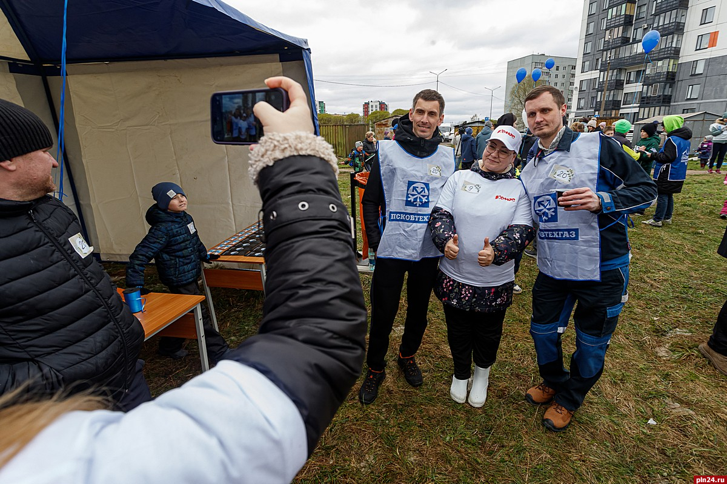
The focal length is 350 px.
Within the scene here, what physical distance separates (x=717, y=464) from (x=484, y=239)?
2.06 metres

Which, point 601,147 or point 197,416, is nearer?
point 197,416

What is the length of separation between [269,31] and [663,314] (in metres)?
5.00

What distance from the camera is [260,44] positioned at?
11.2 ft

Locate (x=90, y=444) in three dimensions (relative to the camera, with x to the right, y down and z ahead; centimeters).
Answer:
(-35, 26, 44)

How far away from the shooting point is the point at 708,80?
94.7 feet

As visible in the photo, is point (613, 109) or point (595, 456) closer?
point (595, 456)

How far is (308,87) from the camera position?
320cm

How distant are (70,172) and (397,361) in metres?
5.15

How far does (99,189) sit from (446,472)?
547cm

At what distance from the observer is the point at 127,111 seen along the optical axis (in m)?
4.44

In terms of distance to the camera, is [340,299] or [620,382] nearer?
[340,299]

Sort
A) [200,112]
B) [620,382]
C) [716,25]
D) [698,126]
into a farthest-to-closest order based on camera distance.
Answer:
[716,25] > [698,126] > [200,112] > [620,382]

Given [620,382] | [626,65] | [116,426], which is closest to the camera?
[116,426]

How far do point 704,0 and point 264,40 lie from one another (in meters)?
43.9

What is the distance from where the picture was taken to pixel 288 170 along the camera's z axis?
712mm

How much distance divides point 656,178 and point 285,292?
8904mm

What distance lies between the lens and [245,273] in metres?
3.91

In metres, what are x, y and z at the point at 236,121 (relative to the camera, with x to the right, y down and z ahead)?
(-0.39, -0.37, 1.07)

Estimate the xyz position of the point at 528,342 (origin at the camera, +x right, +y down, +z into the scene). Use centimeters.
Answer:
(167, 102, 352)

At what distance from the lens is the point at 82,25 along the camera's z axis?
123 inches

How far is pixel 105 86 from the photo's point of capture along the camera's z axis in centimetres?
435

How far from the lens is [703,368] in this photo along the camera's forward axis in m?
3.07
